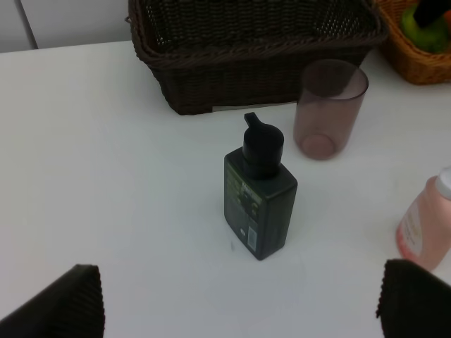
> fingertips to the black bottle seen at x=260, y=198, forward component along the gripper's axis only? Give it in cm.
20.0 cm
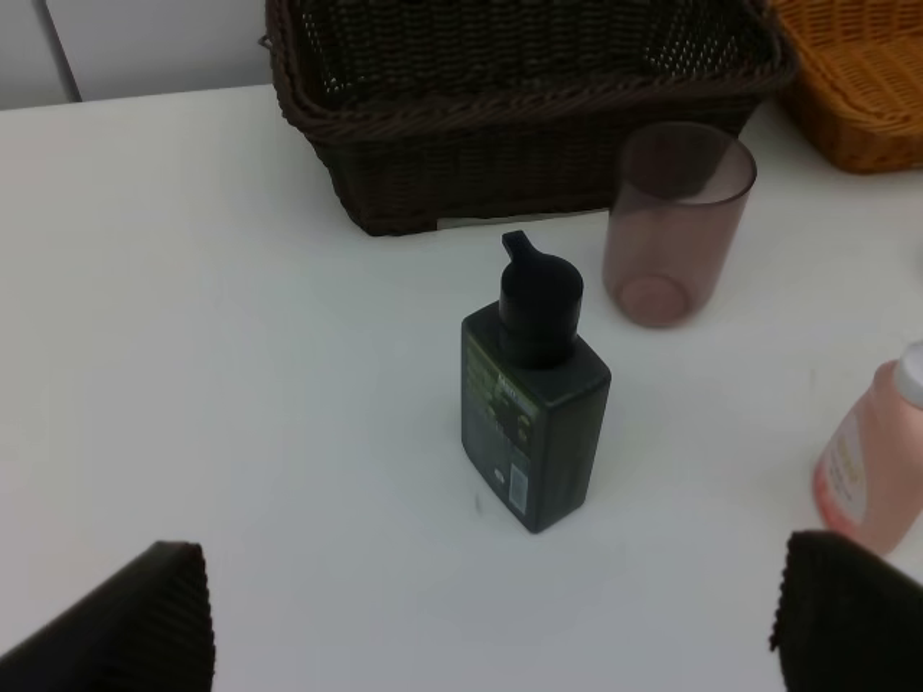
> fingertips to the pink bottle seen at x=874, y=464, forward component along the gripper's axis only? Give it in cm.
21.9 cm
